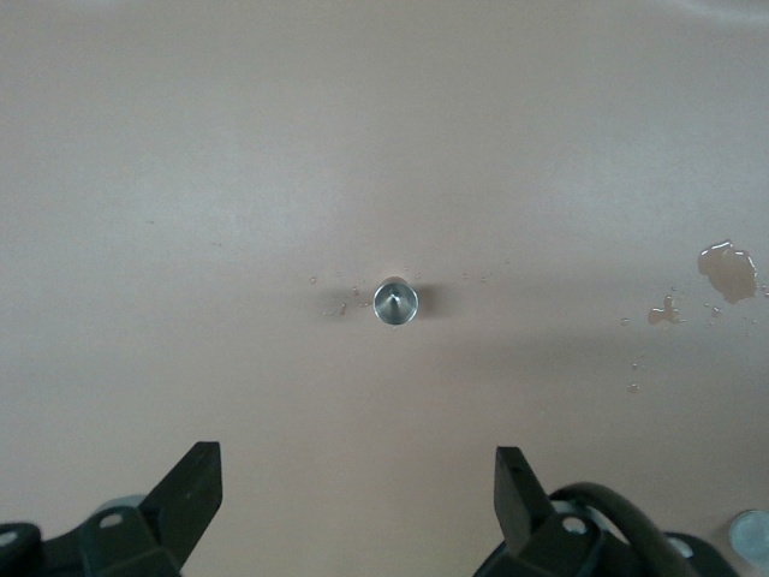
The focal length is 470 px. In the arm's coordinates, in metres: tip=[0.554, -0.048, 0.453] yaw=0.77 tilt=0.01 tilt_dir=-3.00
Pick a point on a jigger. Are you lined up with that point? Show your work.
Jigger: at (393, 302)
Going straight down, the gripper lands at: (384, 313)
Gap right in the image ≈ 0.012 m
Gap up in the image ≈ 0.025 m
Image right, in the arm's axes = (cos(yaw), sin(yaw)) = (cos(0.77), sin(0.77)) = (0.718, 0.696)
Image up, in the arm's axes = (-sin(yaw), cos(yaw)) = (-0.696, 0.718)
Move = gap right × image right + gap up × image up = 0.012 × (0.718, 0.696) + 0.025 × (-0.696, 0.718) = (-0.009, 0.026) m
New position = tip + move = (0.554, -0.048) + (-0.009, 0.026) = (0.545, -0.022) m
Length of the move = √((-0.009)² + 0.026²) = 0.028 m
Lined up (within 0.02 m)? 0.028 ≥ 0.02, so no
